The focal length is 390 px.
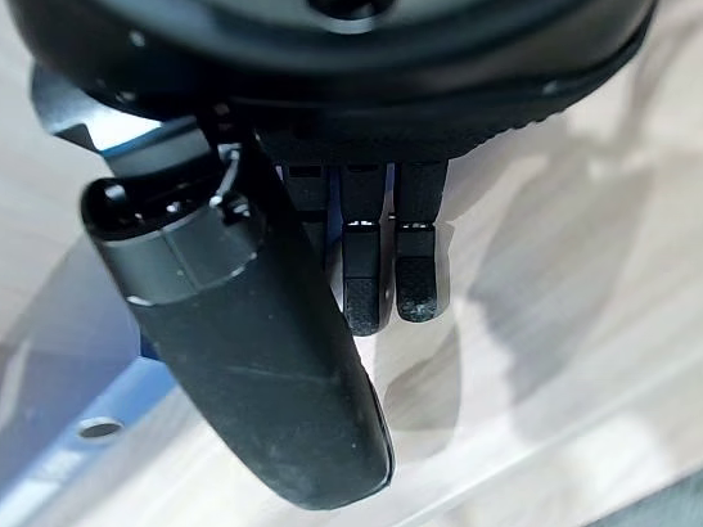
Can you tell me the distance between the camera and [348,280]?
0.475ft

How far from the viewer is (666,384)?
117 millimetres

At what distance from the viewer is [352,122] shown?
61mm

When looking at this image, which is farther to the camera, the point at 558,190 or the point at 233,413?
the point at 558,190

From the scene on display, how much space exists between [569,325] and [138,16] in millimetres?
138

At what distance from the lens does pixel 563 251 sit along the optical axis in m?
0.14

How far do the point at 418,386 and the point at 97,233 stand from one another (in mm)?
124

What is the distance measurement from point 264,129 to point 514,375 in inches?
4.54

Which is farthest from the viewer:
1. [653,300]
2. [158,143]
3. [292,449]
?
[653,300]

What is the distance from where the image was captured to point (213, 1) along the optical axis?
4.5cm

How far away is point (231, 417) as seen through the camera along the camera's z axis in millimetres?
72

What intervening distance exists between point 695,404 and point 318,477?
11.4 cm

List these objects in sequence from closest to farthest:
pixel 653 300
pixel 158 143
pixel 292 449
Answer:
1. pixel 158 143
2. pixel 292 449
3. pixel 653 300

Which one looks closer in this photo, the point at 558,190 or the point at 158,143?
the point at 158,143

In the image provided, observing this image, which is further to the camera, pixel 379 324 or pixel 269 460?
pixel 379 324

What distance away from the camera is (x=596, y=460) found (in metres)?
0.13

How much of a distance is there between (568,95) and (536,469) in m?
0.12

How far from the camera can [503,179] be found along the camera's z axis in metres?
0.16

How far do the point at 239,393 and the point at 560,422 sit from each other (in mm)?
105

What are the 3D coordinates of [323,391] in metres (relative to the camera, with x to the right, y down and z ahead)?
(-0.005, 0.024, 0.071)

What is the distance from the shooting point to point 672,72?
14.1 centimetres

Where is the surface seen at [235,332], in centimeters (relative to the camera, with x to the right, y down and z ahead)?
(-1.9, 1.1, 6.1)

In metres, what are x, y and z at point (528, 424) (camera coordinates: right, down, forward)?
(0.057, 0.052, 0.128)
